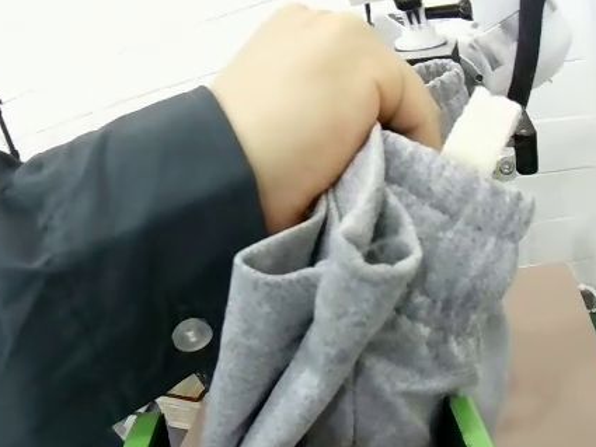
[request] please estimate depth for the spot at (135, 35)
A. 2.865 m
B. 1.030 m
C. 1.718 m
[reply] C. 1.718 m
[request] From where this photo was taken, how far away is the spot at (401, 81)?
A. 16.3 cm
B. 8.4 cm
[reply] A. 16.3 cm
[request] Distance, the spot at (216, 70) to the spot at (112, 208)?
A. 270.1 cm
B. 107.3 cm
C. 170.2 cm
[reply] C. 170.2 cm
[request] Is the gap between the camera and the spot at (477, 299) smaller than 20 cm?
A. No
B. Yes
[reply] B. Yes
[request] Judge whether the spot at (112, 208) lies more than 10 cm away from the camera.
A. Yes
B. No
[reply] A. Yes
